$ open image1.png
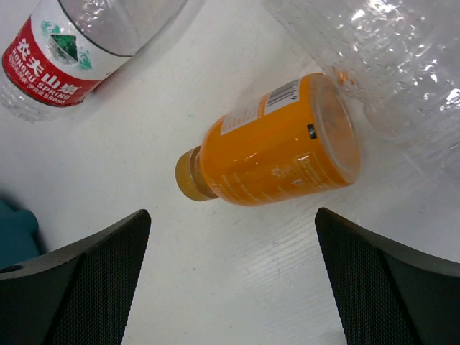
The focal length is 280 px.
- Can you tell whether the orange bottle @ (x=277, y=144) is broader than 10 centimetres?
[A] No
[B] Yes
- A
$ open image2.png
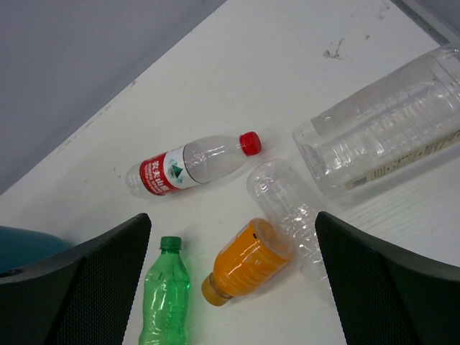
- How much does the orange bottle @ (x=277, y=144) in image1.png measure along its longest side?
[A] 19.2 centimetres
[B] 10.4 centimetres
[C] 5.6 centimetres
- B
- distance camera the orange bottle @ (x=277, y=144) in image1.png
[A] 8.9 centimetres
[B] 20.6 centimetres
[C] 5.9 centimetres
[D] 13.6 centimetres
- D
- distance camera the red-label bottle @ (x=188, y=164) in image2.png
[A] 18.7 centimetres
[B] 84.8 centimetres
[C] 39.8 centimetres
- C
